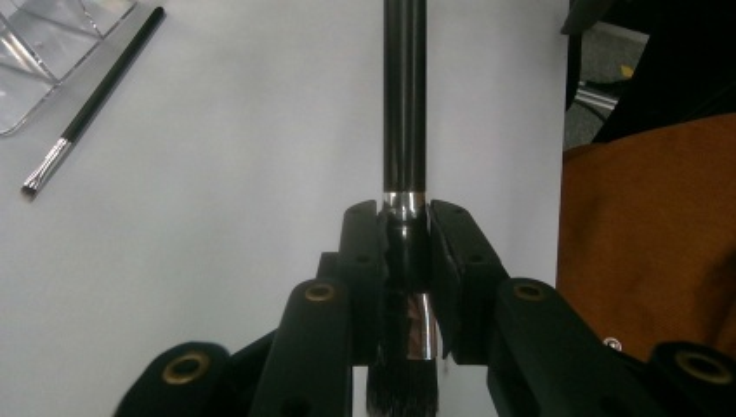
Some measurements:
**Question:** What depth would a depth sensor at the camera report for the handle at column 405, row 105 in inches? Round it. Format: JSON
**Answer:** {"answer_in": 3}

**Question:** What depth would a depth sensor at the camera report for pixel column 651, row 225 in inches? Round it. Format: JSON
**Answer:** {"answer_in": 10}

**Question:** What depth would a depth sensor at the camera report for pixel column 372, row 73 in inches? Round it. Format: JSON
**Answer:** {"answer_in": 10}

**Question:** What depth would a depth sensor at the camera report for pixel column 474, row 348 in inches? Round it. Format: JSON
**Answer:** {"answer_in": 3}

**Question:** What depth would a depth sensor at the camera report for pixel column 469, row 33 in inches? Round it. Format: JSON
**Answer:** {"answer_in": 11}

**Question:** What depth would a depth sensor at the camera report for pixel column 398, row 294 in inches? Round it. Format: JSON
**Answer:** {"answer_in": 3}

